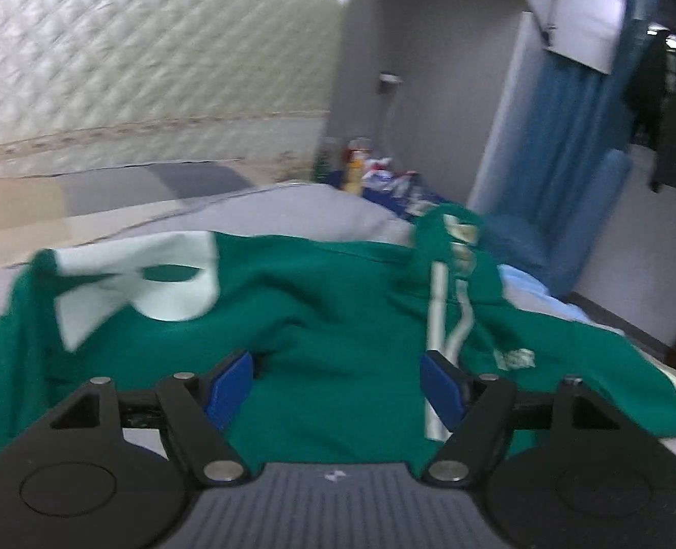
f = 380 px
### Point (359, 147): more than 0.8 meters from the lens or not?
Yes.

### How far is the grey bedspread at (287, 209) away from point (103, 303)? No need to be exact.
0.3 meters.

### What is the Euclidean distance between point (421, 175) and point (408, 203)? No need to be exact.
0.3 meters.

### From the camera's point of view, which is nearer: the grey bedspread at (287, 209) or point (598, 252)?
The grey bedspread at (287, 209).

